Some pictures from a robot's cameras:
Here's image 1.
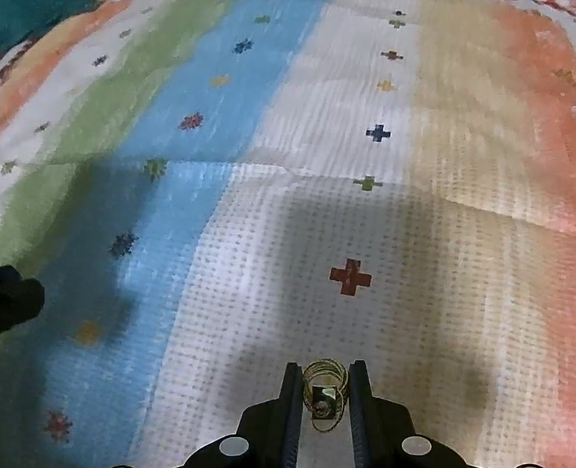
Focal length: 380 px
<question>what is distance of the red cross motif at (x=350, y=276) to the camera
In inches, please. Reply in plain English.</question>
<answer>The red cross motif at (x=350, y=276) lies at roughly 7.3 inches from the camera.</answer>
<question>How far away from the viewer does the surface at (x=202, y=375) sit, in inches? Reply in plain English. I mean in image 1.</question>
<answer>The distance between the lens and the surface at (x=202, y=375) is 6.7 inches.</answer>
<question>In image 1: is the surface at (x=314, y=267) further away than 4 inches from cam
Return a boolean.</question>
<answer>true</answer>
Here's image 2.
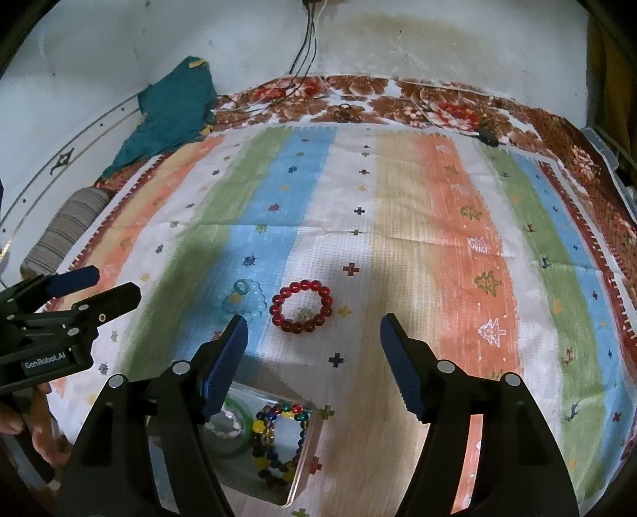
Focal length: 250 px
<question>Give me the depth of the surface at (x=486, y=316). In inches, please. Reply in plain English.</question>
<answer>The surface at (x=486, y=316) lies at roughly 9.6 inches from the camera.</answer>
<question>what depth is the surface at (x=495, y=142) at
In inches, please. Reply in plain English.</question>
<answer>The estimated depth of the surface at (x=495, y=142) from the camera is 19.6 inches.</answer>
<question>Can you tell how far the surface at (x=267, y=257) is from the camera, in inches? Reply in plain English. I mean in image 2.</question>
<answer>From the lens, the surface at (x=267, y=257) is about 13.2 inches away.</answer>
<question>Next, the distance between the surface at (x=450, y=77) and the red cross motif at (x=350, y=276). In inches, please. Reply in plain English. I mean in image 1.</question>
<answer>From the surface at (x=450, y=77) to the red cross motif at (x=350, y=276) it is 8.3 inches.</answer>
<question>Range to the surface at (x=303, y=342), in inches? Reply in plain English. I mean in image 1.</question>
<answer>The photo places the surface at (x=303, y=342) at a depth of 6.7 inches.</answer>
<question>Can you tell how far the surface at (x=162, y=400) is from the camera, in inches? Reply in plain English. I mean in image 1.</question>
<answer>The distance between the lens and the surface at (x=162, y=400) is 6.5 inches.</answer>
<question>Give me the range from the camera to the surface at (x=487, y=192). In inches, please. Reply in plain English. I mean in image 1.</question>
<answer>The estimated depth of the surface at (x=487, y=192) from the camera is 8.1 inches.</answer>
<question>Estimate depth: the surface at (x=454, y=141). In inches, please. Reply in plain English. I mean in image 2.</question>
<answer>From the look of it, the surface at (x=454, y=141) is 19.9 inches from the camera.</answer>
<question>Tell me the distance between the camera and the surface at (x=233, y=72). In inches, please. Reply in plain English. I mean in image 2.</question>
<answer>The photo places the surface at (x=233, y=72) at a depth of 30.1 inches.</answer>
